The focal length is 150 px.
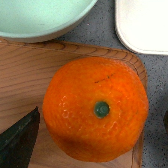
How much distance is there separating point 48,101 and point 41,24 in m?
0.105

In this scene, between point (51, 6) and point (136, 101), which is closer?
point (136, 101)

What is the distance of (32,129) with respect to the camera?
88 mm

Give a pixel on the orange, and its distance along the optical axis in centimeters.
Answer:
[94,108], 7.8 centimeters

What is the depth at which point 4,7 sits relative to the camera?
0.515ft

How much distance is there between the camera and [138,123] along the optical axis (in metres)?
0.083

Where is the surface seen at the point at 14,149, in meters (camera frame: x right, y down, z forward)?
(-0.034, 0.032, 0.072)

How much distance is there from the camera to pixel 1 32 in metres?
0.104

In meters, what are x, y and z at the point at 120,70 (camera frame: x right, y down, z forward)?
(0.021, -0.008, 0.089)

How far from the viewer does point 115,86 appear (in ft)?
0.271

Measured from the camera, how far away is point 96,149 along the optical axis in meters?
0.080

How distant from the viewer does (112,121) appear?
3.09 inches

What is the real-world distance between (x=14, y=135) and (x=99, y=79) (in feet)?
0.171

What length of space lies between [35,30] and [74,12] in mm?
47

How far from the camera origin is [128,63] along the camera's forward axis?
159 millimetres

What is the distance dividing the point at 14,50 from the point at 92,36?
0.084 m

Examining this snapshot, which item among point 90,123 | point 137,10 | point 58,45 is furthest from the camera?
point 137,10

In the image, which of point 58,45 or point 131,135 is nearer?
point 131,135
